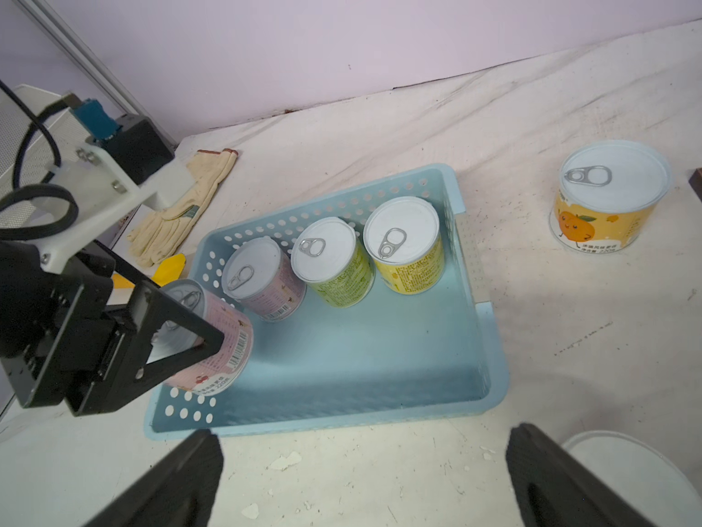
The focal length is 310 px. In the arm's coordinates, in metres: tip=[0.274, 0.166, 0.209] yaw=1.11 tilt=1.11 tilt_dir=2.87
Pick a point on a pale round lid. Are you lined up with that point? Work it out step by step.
Pale round lid: at (629, 473)
Where the gripper would land if lowered straight down: (445, 478)
Gap right in the image ≈ 0.102 m
Gap up in the image ≈ -0.002 m
Image right, in the arm's axes = (cos(yaw), sin(yaw)) = (cos(1.11), sin(1.11)) = (0.445, 0.896)
Image up, in the arm's axes = (-sin(yaw), cos(yaw)) = (-0.896, 0.445)
Move = gap right · image right + gap up · image up = 0.102 · (0.445, 0.896) + (-0.002) · (-0.896, 0.445) = (0.047, 0.091) m
Goal = tip + move = (0.274, 0.166) + (0.047, 0.091) = (0.321, 0.257) m
Length of the move = √(0.047² + 0.091²) = 0.102 m
Lined up (within 0.02 m)? 0.102 ≥ 0.02, so no
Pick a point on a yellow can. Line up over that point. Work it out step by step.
Yellow can: at (404, 245)
Where the gripper would land if lowered straight down: (445, 478)
Gap right in the image ≈ -0.005 m
Gap up in the image ≈ 0.170 m
Image right, in the arm's axes = (cos(yaw), sin(yaw)) = (cos(1.11), sin(1.11)) = (0.445, 0.896)
Image up, in the arm's axes = (-sin(yaw), cos(yaw)) = (-0.896, 0.445)
Move = gap right · image right + gap up · image up = -0.005 · (0.445, 0.896) + 0.170 · (-0.896, 0.445) = (-0.155, 0.071) m
Goal = tip + move = (0.274, 0.166) + (-0.155, 0.071) = (0.119, 0.237) m
Length of the move = √((-0.155)² + 0.071²) = 0.170 m
Lined up already (within 0.02 m)? 0.170 ≥ 0.02, so no
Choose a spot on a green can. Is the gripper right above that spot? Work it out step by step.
Green can: at (331, 261)
Where the gripper would land if lowered straight down: (445, 478)
Gap right in the image ≈ -0.080 m
Gap up in the image ≈ 0.170 m
Image right, in the arm's axes = (cos(yaw), sin(yaw)) = (cos(1.11), sin(1.11)) = (0.445, 0.896)
Image up, in the arm's axes = (-sin(yaw), cos(yaw)) = (-0.896, 0.445)
Move = gap right · image right + gap up · image up = -0.080 · (0.445, 0.896) + 0.170 · (-0.896, 0.445) = (-0.188, 0.004) m
Goal = tip + move = (0.274, 0.166) + (-0.188, 0.004) = (0.086, 0.170) m
Length of the move = √((-0.188)² + 0.004²) = 0.188 m
Lined up (within 0.02 m)? 0.188 ≥ 0.02, so no
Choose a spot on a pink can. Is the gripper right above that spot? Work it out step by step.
Pink can: at (234, 331)
Where the gripper would land if lowered straight down: (445, 478)
Gap right in the image ≈ -0.146 m
Gap up in the image ≈ 0.093 m
Image right, in the arm's axes = (cos(yaw), sin(yaw)) = (cos(1.11), sin(1.11)) = (0.445, 0.896)
Image up, in the arm's axes = (-sin(yaw), cos(yaw)) = (-0.896, 0.445)
Move = gap right · image right + gap up · image up = -0.146 · (0.445, 0.896) + 0.093 · (-0.896, 0.445) = (-0.148, -0.089) m
Goal = tip + move = (0.274, 0.166) + (-0.148, -0.089) = (0.126, 0.077) m
Length of the move = √((-0.148)² + (-0.089)²) = 0.173 m
Lined up (within 0.02 m)? 0.173 ≥ 0.02, so no
